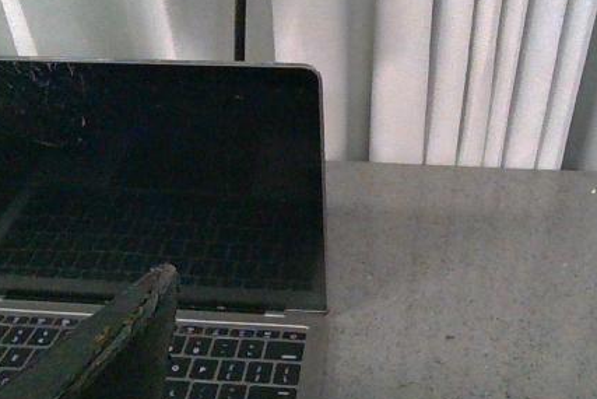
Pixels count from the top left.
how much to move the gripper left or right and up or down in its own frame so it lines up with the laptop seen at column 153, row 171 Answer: 13.5 centimeters left, 11.5 centimeters down
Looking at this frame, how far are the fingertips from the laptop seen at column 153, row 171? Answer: 28.6 centimeters
